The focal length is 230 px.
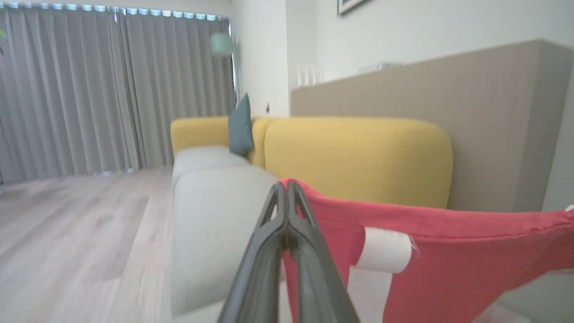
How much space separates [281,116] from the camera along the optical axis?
84.83 inches

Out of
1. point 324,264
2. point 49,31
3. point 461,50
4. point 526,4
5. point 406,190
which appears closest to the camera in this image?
point 324,264

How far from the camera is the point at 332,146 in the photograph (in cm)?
92.4

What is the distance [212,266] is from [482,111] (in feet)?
3.018

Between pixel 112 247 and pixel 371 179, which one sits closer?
pixel 371 179

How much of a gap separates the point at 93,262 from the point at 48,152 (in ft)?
8.913

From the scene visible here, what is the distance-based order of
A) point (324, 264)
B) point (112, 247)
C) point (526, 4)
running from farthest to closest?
point (112, 247)
point (526, 4)
point (324, 264)

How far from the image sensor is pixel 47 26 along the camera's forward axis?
8.684 ft

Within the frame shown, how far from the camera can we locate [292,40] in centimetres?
188.3

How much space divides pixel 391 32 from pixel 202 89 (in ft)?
9.466

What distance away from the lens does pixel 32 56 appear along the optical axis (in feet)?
8.625

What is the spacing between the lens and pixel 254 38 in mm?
2585

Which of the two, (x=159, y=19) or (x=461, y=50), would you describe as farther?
(x=159, y=19)

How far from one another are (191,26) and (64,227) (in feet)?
9.756

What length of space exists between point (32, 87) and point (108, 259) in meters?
2.969

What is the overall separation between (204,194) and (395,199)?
792mm

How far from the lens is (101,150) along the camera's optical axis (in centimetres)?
306.0

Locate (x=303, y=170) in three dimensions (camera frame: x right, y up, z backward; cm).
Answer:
(8.4, -4.7, -115.4)

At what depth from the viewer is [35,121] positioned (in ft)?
8.953

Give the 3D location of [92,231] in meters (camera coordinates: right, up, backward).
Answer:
(-1.293, -0.462, -1.480)

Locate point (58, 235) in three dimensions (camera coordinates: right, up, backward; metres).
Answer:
(-1.478, -0.480, -1.416)

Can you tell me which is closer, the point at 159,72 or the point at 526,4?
the point at 526,4

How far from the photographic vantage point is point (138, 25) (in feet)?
9.991
